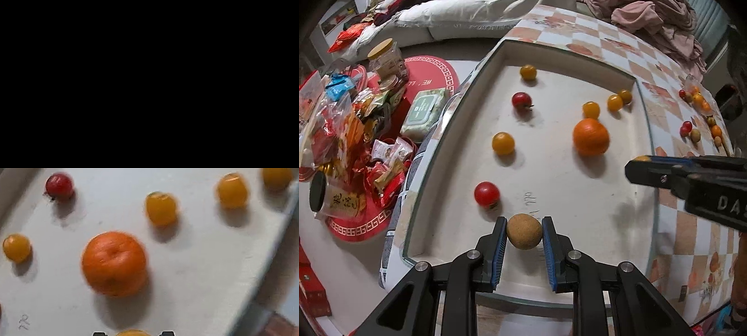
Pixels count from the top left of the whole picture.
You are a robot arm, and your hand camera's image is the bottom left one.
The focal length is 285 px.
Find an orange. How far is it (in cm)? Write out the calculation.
Position in the image: (114, 263)
Edge pixels: (113, 231), (115, 298)
Span in pixels = sqrt((115 - 113)^2 + (298 - 231)^2) = 67 px
True span: about 3.7 cm
Depth = focal length * true span / span in pixels = 285 * 3.7 / 67 = 15.7 cm
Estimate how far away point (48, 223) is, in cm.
21.1
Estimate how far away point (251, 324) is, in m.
0.16
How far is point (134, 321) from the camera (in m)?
0.17
